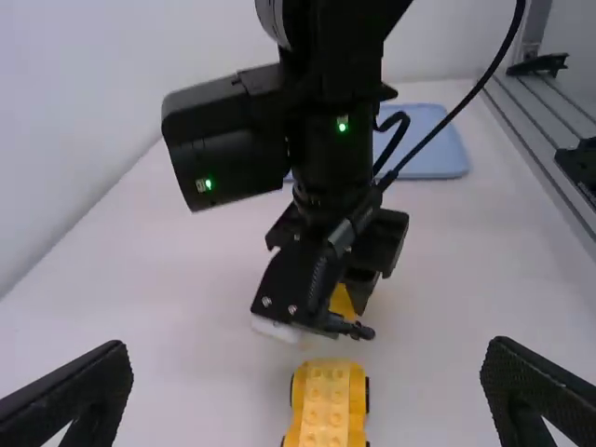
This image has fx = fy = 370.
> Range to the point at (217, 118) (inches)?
Roughly 7.6 in.
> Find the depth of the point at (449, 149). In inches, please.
Roughly 23.2 in.
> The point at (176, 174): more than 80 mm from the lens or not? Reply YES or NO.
YES.
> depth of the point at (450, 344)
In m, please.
Roughly 0.325 m.
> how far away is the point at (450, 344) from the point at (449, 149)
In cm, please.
Roughly 36.5 cm.
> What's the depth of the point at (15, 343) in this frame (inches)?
Roughly 14.8 in.
